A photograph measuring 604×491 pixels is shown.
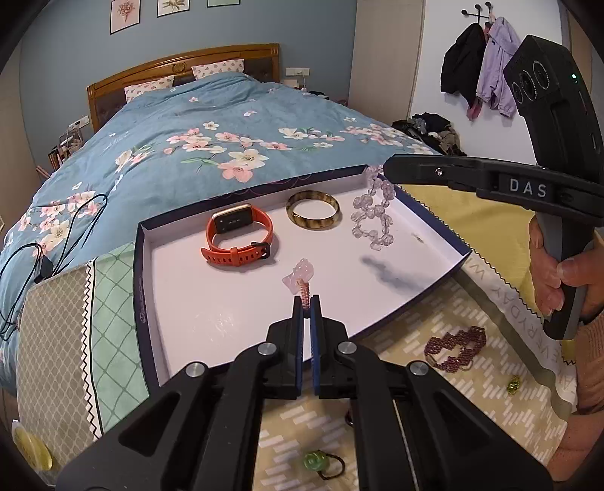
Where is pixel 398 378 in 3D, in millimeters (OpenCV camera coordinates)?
(33, 47, 67)

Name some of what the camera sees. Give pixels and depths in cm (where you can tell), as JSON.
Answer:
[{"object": "green ring", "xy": [323, 463]}, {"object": "pale pink charm", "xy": [299, 275]}, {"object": "clear bead bracelet", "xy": [372, 215]}, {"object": "orange watch", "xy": [238, 235], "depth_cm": 23.4}, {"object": "brown bangle", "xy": [312, 215]}, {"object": "black cable", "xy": [38, 249]}]

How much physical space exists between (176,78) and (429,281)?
2.144 meters

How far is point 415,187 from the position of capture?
1.091 ft

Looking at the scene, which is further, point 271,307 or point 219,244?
point 219,244

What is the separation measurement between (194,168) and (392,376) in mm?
492

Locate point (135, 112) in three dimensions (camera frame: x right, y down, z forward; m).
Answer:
(-1.109, -0.856, 1.036)

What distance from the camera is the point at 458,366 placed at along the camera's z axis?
141 millimetres

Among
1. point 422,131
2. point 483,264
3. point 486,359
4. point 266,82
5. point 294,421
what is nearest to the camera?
point 294,421

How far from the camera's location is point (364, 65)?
6.037 feet

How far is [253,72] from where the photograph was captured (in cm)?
160.4

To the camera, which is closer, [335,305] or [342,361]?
[342,361]

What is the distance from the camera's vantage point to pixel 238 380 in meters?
0.062

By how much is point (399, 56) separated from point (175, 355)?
237.9 cm

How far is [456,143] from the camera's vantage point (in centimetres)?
134.4

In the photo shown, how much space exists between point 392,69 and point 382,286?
227.9 centimetres

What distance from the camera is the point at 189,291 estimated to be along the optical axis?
0.183 metres

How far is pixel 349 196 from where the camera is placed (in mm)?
299
